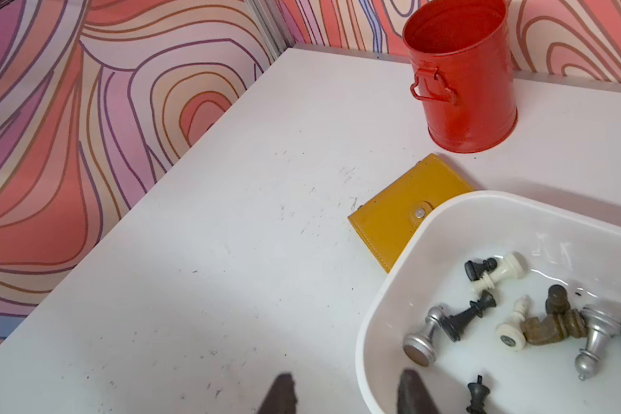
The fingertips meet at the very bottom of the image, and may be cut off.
Q1. how far forward along the gripper's pointing direction is the small white pawn at (511, 335) relative to the finger tips
A1. About 14.6 centimetres

Q2. How far forward must the end effector still travel before its fingertips come level with the red cup at (453, 34)?
A2. About 38.1 centimetres

Q3. In image terms, is the red cup at (453, 34) left of the end effector? Return a boolean.
A3. False

Q4. side-to-side offset of the small white pawn at (511, 335) from fingertips
A4. 11.3 centimetres right

